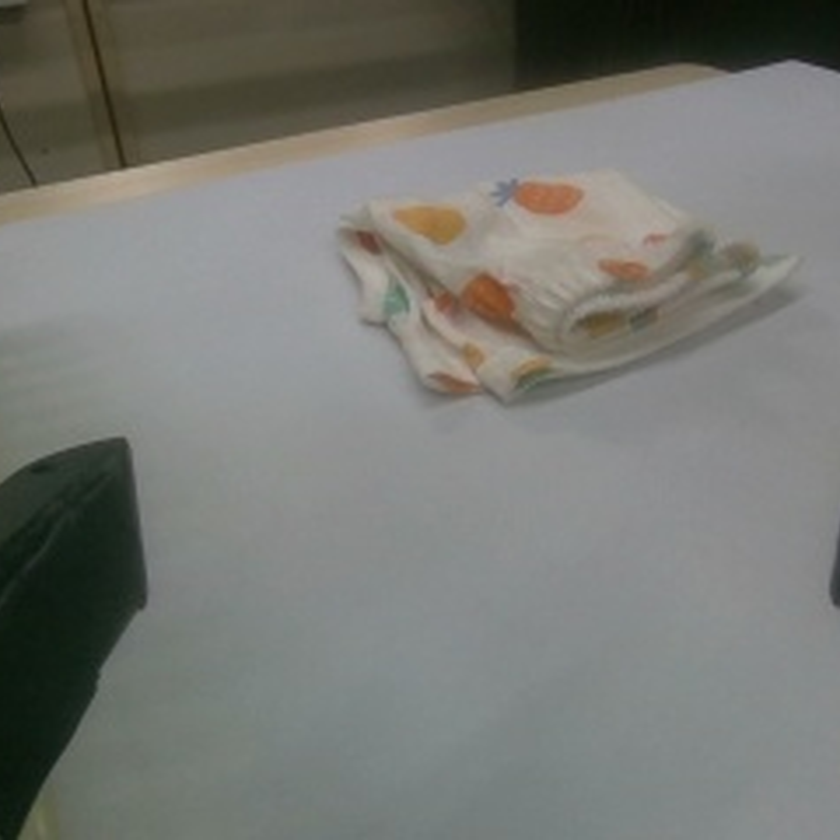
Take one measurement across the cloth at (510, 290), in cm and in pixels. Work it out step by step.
True size ≈ 15.7 cm
Opposite edges: (361, 313), (759, 252)
Size in the image = √((759 − 361)² + (313 − 252)²) = 403 px
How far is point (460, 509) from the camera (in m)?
0.22
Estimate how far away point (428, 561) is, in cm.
20.5
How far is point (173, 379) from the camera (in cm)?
27.2
